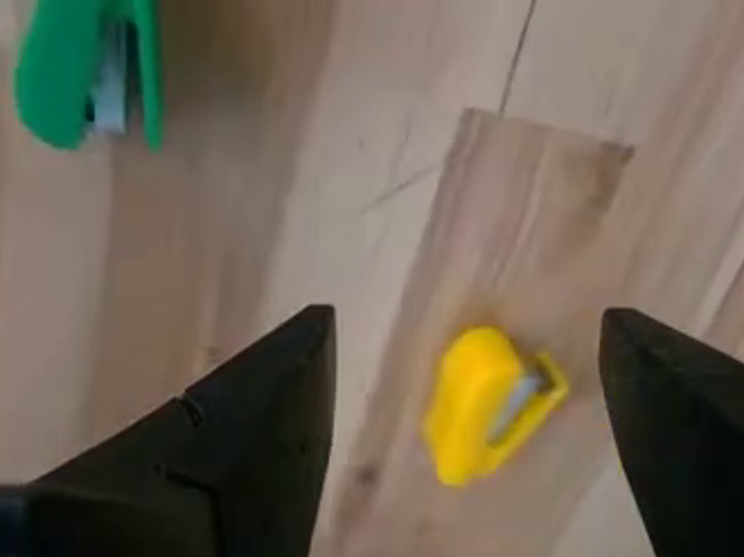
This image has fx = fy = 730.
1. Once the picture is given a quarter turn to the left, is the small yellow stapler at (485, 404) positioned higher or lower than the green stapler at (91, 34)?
Higher.
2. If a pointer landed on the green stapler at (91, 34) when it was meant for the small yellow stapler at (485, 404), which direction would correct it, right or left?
Right.
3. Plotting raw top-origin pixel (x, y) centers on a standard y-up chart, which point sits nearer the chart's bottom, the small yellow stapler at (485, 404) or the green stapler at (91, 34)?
The green stapler.
